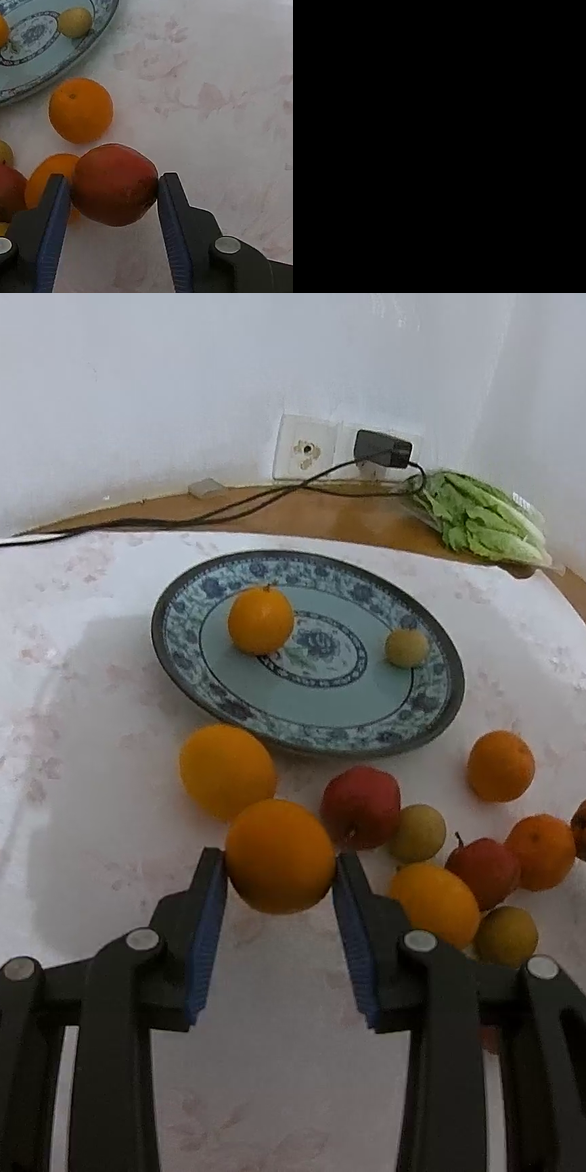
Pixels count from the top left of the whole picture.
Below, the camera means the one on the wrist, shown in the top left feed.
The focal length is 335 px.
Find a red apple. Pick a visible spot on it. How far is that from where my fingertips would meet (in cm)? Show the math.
Where the fingertips would meet: at (119, 191), depth ≈ 12.9 cm
Red apple: at (115, 191), depth ≈ 11.4 cm
Forward = object depth - fingertip depth = 11.4 - 12.9 = -1.5 cm
Right of the fingertips ≈ -0.2 cm
Down from the fingertips ≈ -0.4 cm
Straight-line distance = sqrt(forward^2 + right^2 + down^2) = sqrt((-1.5)^2 + (-0.2)^2 + (-0.4)^2) = 1.6 cm
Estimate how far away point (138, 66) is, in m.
0.211
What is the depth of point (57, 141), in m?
0.194
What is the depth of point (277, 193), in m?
0.131
